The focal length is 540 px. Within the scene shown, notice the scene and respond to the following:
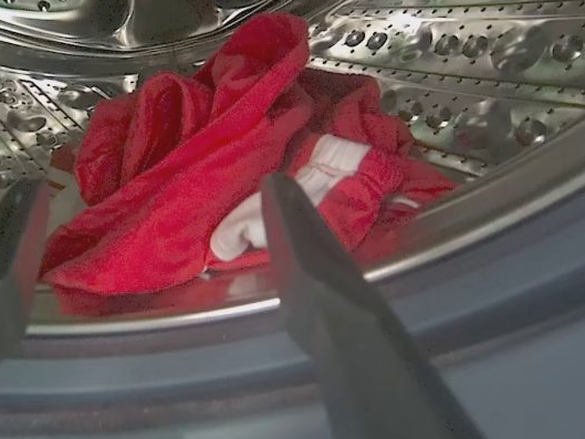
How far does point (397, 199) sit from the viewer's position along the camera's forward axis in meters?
0.215

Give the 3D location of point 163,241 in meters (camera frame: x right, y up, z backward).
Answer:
(-0.047, -0.009, -0.198)

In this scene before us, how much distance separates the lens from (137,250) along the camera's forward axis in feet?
0.637

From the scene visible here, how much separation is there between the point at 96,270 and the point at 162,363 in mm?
42

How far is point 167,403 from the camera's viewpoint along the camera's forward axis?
0.167 metres

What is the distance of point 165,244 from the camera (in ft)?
0.649

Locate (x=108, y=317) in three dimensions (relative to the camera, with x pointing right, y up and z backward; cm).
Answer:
(-6.3, -3.5, -18.3)

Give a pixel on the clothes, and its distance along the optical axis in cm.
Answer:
[227, 175], 20.7 cm

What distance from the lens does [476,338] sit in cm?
16.7

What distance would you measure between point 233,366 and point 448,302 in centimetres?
6.7

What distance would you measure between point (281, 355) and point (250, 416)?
22 mm

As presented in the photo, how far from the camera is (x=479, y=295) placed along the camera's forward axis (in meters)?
0.173

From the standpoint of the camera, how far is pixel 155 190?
20.6cm

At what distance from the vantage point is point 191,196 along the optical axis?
0.202 meters
